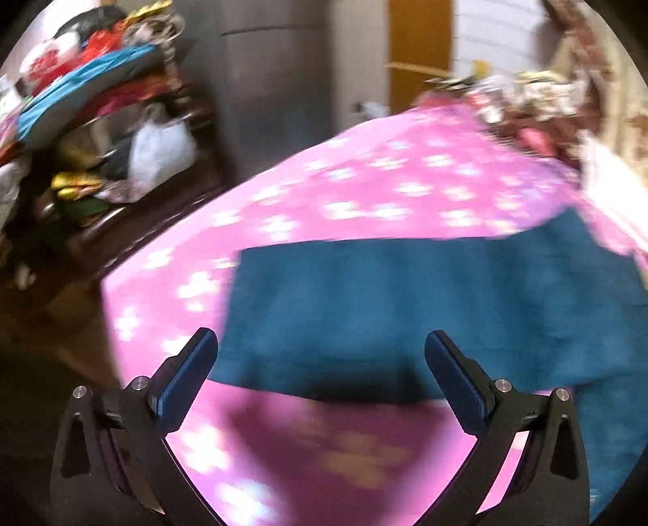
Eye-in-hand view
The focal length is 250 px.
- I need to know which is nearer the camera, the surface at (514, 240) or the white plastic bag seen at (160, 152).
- The surface at (514, 240).
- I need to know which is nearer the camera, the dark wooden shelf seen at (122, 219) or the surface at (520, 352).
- The surface at (520, 352).
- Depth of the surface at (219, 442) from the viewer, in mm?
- 126 millimetres.
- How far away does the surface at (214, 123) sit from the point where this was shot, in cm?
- 78.4 centimetres.
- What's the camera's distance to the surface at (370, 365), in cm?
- 15.1 centimetres.
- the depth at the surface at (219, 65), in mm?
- 611 millimetres.
